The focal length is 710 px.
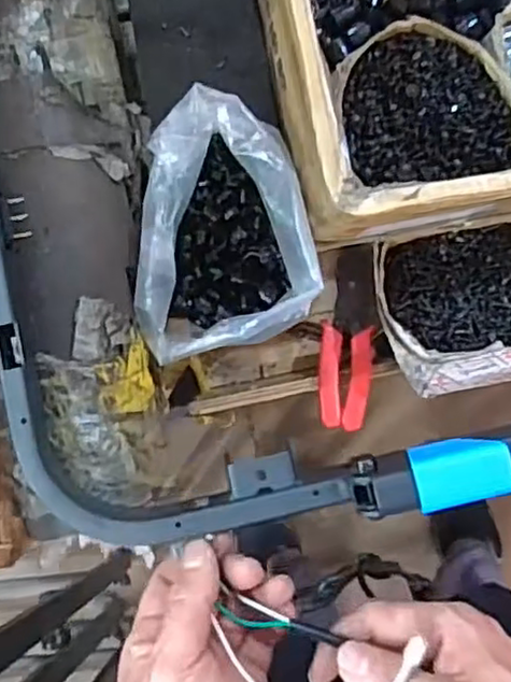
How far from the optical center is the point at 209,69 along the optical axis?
634 mm

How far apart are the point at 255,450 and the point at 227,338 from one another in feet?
2.827

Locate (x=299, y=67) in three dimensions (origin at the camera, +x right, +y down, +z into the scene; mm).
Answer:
(30, -186, 461)

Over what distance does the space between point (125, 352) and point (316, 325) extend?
0.244 meters

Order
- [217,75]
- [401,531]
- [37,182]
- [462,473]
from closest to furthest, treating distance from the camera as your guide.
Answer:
[462,473] → [37,182] → [217,75] → [401,531]

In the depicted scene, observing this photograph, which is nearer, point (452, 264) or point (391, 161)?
point (391, 161)

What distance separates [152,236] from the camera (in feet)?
1.594

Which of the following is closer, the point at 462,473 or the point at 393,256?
the point at 462,473

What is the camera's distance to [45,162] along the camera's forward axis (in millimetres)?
447

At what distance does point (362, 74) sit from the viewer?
22.22 inches

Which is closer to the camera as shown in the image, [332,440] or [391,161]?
[391,161]

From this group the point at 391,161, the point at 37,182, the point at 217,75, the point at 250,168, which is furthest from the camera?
the point at 217,75

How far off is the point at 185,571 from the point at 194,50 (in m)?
0.450

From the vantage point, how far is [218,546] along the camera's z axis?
17.20 inches

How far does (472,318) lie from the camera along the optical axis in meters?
0.630

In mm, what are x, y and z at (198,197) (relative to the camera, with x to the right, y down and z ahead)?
(-47, -119, 572)

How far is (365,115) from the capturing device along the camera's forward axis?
570mm

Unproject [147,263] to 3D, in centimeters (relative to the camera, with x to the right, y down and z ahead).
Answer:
(-7.5, -5.5, 48.9)

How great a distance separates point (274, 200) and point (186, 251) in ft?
0.377

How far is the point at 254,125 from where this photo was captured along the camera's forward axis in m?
0.487

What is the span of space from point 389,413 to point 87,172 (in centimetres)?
104.5

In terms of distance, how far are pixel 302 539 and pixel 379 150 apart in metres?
0.922

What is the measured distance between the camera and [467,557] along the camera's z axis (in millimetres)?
1274
